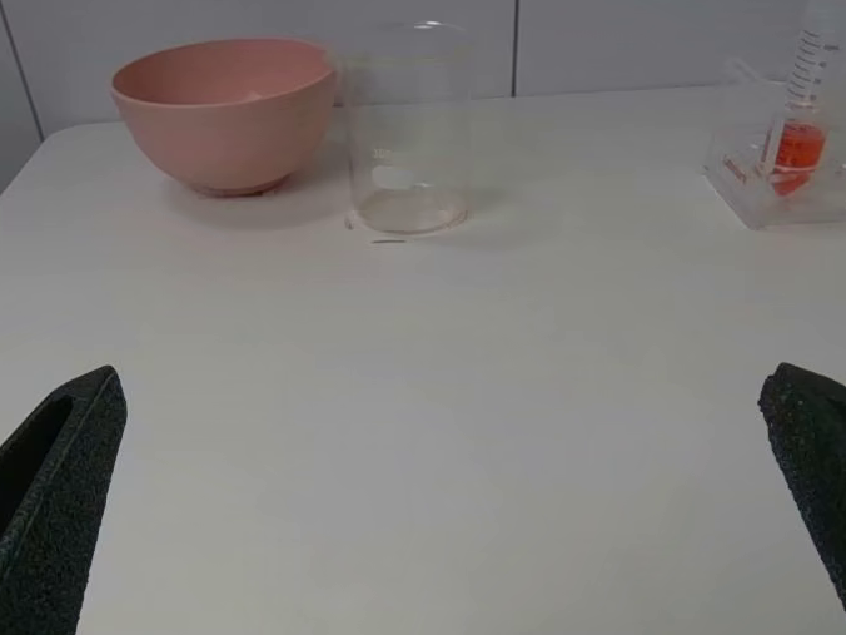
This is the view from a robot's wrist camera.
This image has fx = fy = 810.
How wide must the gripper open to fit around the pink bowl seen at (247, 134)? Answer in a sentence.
I'd estimate 127 mm.
